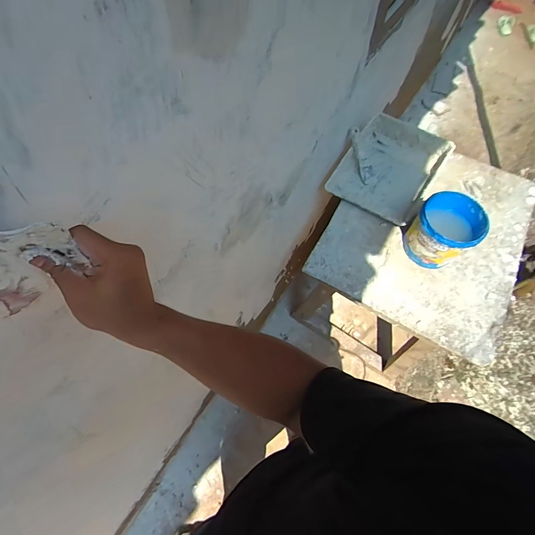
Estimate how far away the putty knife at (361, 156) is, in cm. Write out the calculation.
Edges: (356, 128), (368, 184)
Real span across the line of sight ≈ 19.1 cm
Apparent span = √((368 - 356)² + (184 - 128)²) = 57 px
Focal length ≈ 320 px
Distance = focal length × real span / apparent span = 320 × 19.1 / 57 = 107.2 cm
